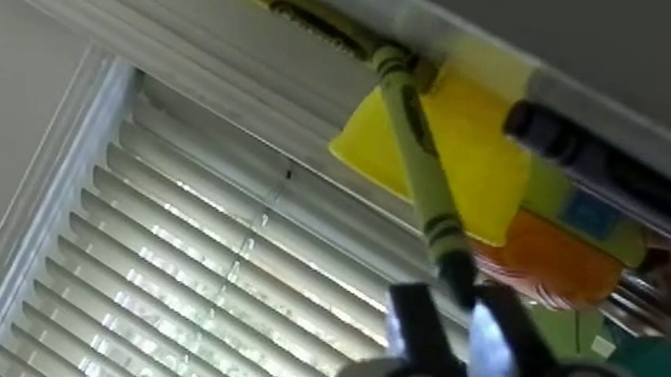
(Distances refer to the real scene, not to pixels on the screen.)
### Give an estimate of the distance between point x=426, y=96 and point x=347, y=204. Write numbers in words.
thirty-six centimetres

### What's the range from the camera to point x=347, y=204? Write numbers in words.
sixty centimetres

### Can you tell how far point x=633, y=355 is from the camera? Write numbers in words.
thirty-four centimetres

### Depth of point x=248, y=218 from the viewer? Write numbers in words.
sixty-two centimetres

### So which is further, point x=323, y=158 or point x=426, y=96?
point x=323, y=158

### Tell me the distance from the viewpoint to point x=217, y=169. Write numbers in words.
sixty-two centimetres

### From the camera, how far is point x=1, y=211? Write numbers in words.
sixty-two centimetres

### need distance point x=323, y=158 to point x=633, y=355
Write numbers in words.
twenty-seven centimetres

